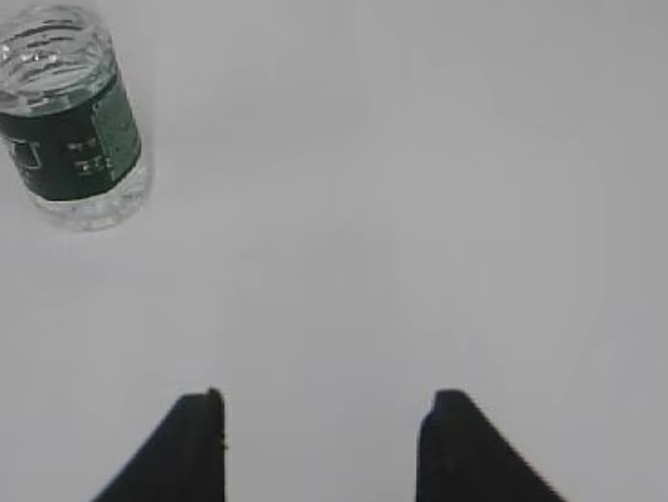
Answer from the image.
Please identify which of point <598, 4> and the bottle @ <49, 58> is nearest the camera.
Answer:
The bottle @ <49, 58>.
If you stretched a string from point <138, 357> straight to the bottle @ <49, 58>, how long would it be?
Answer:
~5 in.
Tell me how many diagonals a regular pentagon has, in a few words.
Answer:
Five diagonals
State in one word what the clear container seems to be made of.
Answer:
Plastic
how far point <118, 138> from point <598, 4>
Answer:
~12 in.
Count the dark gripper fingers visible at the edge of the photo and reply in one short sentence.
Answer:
There are two gripper fingers.
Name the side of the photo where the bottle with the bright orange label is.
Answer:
Left, but its label is dark green.
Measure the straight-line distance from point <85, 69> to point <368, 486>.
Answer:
~8 in.
